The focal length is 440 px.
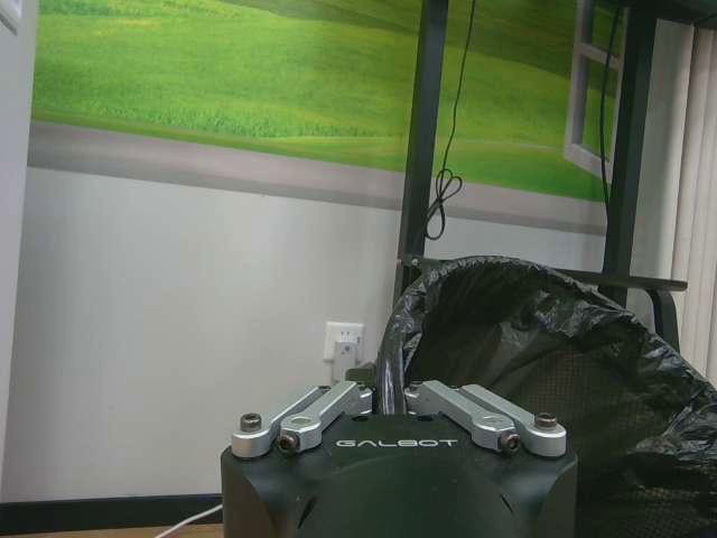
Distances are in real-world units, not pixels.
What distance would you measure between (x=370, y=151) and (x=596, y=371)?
76.4 cm

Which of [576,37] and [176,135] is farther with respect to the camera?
[576,37]

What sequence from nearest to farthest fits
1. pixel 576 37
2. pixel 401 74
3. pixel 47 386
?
pixel 47 386 → pixel 401 74 → pixel 576 37

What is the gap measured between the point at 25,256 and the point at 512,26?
45.10 inches

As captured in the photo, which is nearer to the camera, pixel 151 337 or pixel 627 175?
pixel 151 337

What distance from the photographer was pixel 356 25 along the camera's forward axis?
0.938 meters

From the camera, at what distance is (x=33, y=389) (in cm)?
81.7

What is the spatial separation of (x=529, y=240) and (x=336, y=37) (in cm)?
64.0

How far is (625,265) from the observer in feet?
3.265

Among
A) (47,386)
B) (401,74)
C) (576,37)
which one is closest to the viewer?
(47,386)

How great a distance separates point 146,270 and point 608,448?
2.722 ft

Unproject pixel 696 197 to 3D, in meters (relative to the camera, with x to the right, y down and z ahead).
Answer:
(0.774, -0.176, 1.002)

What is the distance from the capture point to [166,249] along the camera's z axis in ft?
2.837

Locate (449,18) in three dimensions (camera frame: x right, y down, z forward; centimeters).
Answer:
(20.3, -57.8, 98.7)

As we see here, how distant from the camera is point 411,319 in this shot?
22.0 centimetres

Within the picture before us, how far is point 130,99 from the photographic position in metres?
0.835

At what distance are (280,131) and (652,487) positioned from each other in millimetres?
848

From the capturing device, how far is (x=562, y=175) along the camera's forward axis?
42.64 inches

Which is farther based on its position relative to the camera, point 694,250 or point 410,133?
point 694,250

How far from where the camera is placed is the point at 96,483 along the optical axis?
0.852 meters

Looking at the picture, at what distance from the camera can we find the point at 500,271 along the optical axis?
261mm

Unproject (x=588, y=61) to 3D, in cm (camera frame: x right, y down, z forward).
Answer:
(56.9, -53.0, 108.5)

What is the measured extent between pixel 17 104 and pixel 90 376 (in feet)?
1.670
